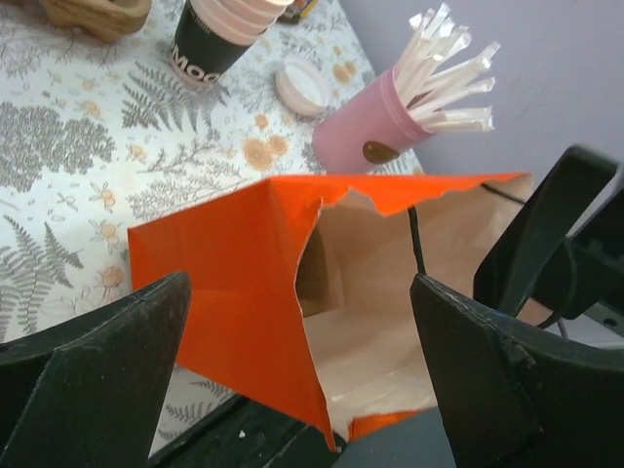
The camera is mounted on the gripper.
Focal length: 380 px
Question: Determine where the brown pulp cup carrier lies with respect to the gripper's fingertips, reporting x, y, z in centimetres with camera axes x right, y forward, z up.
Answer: (-18.4, 20.9, 22.5)

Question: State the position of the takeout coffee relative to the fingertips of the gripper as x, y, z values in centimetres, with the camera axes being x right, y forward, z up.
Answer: (-9.3, 24.4, 22.6)

